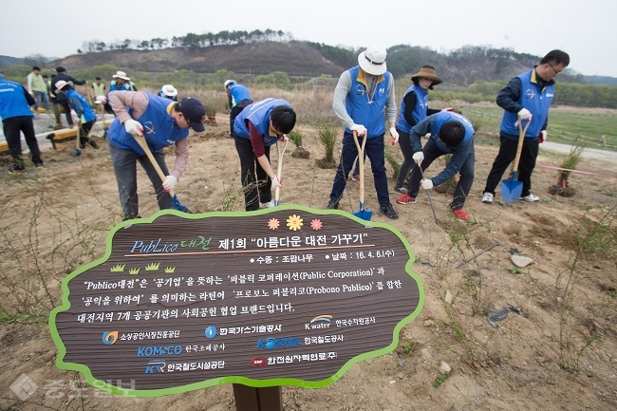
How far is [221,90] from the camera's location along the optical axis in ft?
68.2

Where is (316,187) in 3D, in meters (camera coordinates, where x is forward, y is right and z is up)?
(4.42, 0.12, 0.26)

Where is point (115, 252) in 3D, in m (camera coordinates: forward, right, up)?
(1.24, -0.78, -0.19)

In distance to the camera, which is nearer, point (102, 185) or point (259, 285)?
point (259, 285)

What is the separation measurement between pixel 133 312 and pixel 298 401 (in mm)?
1187

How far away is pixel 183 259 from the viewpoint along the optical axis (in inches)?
49.0

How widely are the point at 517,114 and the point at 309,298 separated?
3767mm

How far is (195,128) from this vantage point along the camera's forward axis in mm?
2545

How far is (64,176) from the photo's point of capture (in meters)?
4.90

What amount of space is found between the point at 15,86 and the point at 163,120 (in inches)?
156

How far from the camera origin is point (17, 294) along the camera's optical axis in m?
2.29

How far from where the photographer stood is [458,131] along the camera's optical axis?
305cm

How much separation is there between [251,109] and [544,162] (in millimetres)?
6586

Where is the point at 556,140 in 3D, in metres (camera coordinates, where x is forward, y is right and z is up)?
(10.43, 8.46, 2.23)

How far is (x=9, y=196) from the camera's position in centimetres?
417

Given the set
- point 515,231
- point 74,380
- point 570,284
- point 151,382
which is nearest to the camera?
point 151,382

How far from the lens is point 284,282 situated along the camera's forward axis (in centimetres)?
122

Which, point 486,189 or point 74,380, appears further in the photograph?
point 486,189

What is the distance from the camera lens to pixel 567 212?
13.0 ft

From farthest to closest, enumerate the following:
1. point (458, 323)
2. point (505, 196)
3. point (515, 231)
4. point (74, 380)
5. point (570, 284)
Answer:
point (505, 196), point (515, 231), point (570, 284), point (458, 323), point (74, 380)

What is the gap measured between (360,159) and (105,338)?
8.55ft

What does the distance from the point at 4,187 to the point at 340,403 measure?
548cm

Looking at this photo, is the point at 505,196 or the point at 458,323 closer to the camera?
the point at 458,323
